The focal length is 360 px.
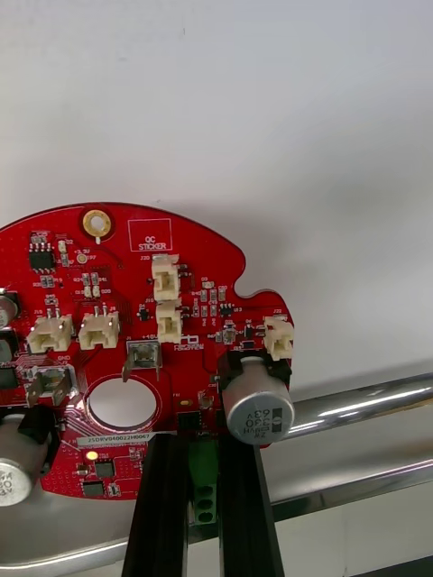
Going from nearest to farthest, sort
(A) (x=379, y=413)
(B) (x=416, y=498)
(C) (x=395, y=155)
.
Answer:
(C) (x=395, y=155) → (A) (x=379, y=413) → (B) (x=416, y=498)

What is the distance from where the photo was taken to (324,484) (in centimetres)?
13.5

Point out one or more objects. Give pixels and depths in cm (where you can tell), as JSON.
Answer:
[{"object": "round red circuit board", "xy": [134, 297]}, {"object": "metal tray", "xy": [271, 108], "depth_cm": 11.0}]

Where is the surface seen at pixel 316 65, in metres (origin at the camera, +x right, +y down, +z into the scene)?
(0.033, -0.066, 0.108)

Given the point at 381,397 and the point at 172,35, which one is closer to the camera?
the point at 172,35

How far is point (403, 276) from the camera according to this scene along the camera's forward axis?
0.454 feet

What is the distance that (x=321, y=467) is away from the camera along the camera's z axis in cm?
13.9

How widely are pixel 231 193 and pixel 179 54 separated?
1.70 inches

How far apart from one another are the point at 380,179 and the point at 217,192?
2.28 inches

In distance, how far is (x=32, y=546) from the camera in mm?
125

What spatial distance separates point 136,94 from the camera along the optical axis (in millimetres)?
104

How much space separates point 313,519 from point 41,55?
232 millimetres

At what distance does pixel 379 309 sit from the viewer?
14.2 cm

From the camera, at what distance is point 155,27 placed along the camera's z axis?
9.9 centimetres

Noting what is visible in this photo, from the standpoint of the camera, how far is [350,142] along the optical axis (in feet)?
0.386

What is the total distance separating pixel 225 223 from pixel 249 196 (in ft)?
0.038

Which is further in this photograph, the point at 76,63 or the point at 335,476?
the point at 335,476

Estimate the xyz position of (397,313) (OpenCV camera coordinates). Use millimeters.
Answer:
(77, 14, 144)
